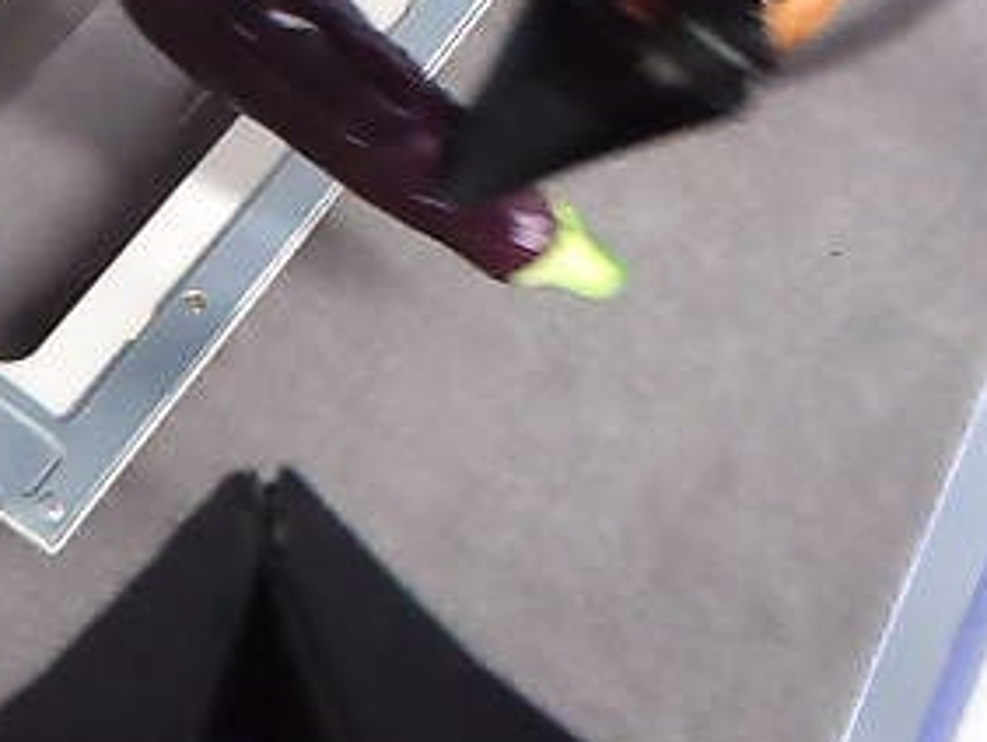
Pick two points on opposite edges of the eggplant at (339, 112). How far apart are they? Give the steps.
Physical size: about 3.7 cm
Opposite edges: (302, 150), (401, 51)
Apparent size = sqrt((401 - 302)^2 + (150 - 51)^2) = 140 px
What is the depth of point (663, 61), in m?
0.349
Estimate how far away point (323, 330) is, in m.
0.524
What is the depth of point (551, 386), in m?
0.536
